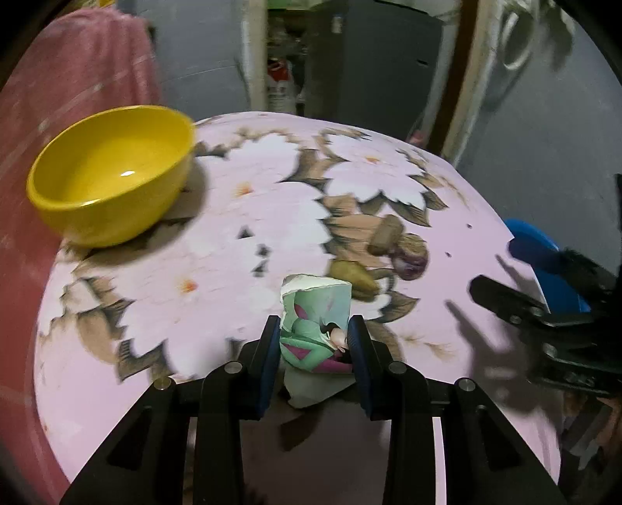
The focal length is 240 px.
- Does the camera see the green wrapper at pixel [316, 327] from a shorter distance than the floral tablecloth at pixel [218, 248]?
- Yes
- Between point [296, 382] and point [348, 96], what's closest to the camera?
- Pretty sure it's point [296, 382].
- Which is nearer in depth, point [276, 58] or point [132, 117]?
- It's point [132, 117].
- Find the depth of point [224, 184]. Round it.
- 18 centimeters from the camera.
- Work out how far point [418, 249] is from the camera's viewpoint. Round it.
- Approximately 16 centimeters.
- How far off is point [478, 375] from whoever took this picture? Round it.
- 11 centimeters.
